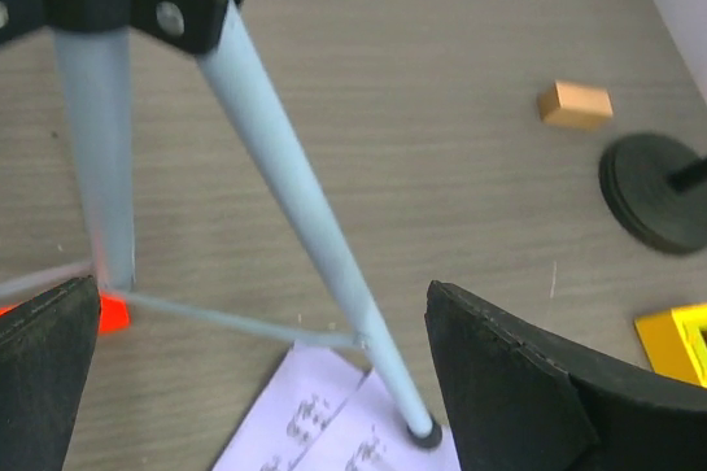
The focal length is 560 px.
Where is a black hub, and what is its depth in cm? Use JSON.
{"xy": [673, 221], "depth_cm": 43.7}
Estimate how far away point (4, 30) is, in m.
0.105
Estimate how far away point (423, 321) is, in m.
0.375
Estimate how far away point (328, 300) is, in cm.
36.5
